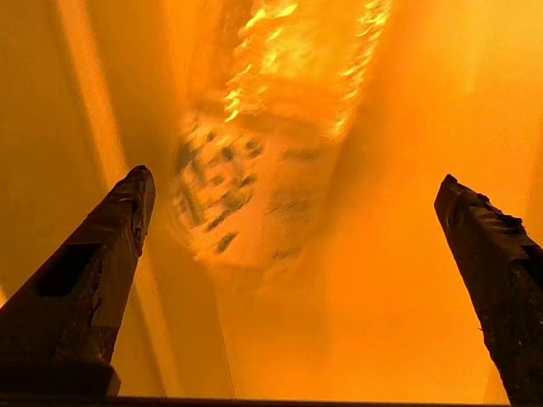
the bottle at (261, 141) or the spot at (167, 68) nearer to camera bottle at (261, 141)
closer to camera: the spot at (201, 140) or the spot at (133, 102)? spot at (201, 140)
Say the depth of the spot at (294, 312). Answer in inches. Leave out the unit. 9.6
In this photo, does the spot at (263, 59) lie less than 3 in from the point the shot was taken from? nope
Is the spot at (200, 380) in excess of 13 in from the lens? nope
